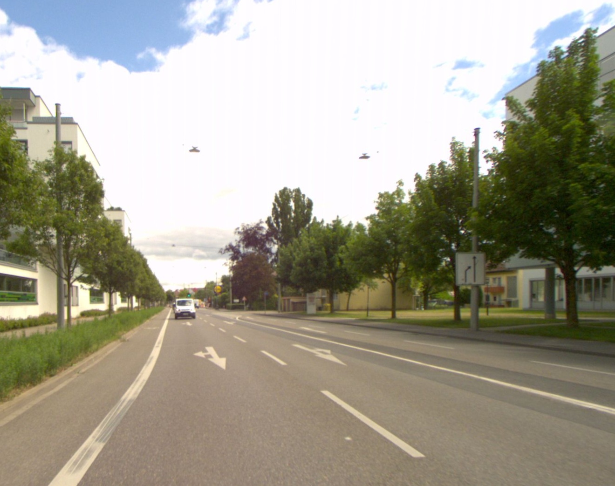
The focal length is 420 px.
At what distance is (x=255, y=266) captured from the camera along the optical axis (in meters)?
80.0

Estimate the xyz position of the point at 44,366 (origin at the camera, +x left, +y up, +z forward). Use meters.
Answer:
(4.81, -2.22, 6.70)

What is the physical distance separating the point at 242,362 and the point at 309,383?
3.28 m

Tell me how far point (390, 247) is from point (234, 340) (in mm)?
19277

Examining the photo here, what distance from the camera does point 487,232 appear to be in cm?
2228

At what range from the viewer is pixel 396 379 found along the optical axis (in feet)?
30.5

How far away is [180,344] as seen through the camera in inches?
619

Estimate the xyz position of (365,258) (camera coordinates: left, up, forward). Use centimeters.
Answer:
(-394, -135, 3440)

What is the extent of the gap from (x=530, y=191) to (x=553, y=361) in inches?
326

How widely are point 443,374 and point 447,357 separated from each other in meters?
3.86

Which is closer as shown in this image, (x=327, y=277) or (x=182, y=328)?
(x=182, y=328)

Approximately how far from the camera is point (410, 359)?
1283 centimetres

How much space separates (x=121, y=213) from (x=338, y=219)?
3721 centimetres

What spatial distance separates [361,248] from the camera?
3392cm

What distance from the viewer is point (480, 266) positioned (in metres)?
23.1

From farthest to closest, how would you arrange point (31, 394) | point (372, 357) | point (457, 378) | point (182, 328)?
1. point (182, 328)
2. point (372, 357)
3. point (457, 378)
4. point (31, 394)

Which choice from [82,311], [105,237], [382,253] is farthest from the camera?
[82,311]

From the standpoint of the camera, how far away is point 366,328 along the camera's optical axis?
28742 millimetres

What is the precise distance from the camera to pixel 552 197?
19117 millimetres

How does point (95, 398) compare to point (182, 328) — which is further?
point (182, 328)

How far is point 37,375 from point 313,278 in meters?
40.3

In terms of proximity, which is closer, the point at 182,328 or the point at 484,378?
the point at 484,378

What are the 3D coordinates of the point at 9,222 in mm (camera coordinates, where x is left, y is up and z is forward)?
(5131, 442, 6473)
